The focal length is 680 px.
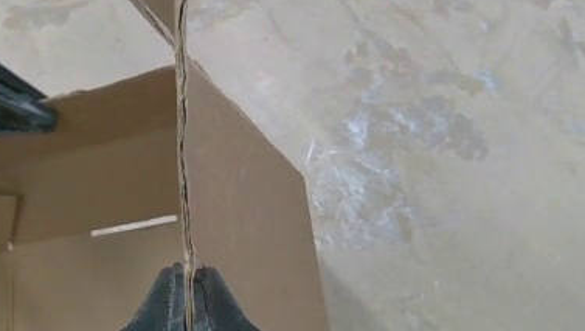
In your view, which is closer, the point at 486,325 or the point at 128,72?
the point at 486,325

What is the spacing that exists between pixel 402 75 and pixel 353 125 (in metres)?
0.056

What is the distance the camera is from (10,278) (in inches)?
15.83

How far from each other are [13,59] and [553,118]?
1.370ft

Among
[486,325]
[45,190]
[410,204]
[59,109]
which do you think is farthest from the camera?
[410,204]

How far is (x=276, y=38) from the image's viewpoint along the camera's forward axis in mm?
534

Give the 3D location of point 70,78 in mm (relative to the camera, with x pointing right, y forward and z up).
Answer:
(-179, 522, 70)

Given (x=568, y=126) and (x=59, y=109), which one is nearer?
(x=59, y=109)

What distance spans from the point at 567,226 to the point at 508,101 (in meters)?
0.097

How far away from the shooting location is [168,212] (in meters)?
0.411

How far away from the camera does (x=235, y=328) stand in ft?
0.332

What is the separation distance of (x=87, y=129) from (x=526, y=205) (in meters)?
0.295

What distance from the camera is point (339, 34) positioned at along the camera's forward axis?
53.4cm

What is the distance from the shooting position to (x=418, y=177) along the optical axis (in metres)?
0.485

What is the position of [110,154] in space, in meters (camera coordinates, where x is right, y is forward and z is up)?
(-0.108, 0.389, 0.006)

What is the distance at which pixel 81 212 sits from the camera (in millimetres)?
403

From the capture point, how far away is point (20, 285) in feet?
1.322

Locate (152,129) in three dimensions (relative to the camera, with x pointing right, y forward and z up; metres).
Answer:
(-0.079, 0.374, 0.020)

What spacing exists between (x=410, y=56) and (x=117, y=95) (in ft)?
0.858

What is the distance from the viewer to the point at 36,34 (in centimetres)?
54.0

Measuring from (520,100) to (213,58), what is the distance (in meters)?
0.229

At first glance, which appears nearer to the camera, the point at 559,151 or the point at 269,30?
the point at 559,151

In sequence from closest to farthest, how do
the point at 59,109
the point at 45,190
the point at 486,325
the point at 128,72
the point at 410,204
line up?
1. the point at 59,109
2. the point at 45,190
3. the point at 486,325
4. the point at 410,204
5. the point at 128,72
